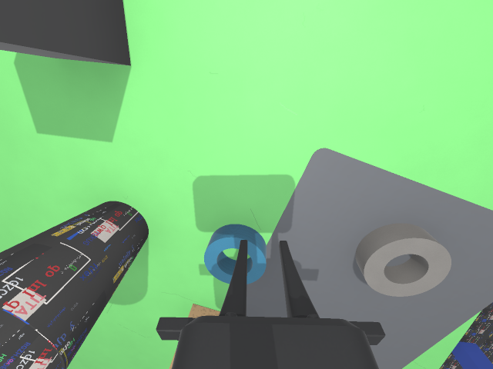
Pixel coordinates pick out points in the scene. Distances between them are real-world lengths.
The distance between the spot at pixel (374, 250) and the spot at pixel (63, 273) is 21.0cm.
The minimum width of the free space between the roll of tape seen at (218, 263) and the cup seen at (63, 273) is 5.9cm.
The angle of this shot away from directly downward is 25 deg.
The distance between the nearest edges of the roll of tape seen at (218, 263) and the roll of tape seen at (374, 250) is 8.0cm.
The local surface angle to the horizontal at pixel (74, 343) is 84 deg.
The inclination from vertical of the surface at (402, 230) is 0 deg.
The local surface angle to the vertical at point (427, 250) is 90 deg.
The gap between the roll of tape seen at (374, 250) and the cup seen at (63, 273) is 19.1cm.
